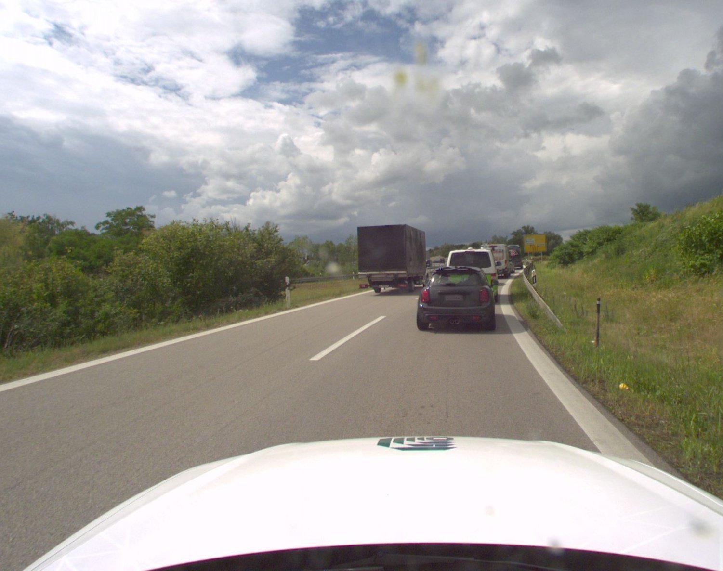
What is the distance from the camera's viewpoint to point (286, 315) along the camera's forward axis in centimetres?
1476

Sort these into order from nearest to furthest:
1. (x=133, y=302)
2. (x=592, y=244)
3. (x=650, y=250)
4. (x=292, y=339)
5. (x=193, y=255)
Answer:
(x=292, y=339) → (x=133, y=302) → (x=193, y=255) → (x=650, y=250) → (x=592, y=244)

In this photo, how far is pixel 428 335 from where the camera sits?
9.61 m

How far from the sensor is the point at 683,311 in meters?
9.62

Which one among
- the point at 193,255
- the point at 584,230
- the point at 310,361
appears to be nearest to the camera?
the point at 310,361

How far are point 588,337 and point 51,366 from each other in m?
8.89

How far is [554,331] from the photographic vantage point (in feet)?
28.9

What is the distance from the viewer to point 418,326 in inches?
405

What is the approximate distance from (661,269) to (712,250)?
10.9 ft

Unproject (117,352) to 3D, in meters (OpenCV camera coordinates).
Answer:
(-4.41, 1.19, 9.19)

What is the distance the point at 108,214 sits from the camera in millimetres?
66658

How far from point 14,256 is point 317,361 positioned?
214 ft

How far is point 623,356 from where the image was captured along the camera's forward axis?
581 cm

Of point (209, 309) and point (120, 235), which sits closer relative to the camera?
point (209, 309)

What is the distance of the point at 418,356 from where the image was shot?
7578mm

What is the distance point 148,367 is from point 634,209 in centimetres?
7261

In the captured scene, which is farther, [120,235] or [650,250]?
[120,235]

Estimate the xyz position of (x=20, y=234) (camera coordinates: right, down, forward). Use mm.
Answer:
(-44055, -6785, 65794)

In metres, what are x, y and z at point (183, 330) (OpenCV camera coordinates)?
(-4.19, 1.04, 11.77)

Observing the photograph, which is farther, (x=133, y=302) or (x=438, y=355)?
(x=133, y=302)

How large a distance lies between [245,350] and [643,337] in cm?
753

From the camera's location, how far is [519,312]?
43.0 feet

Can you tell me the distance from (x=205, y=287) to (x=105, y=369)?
17290 mm
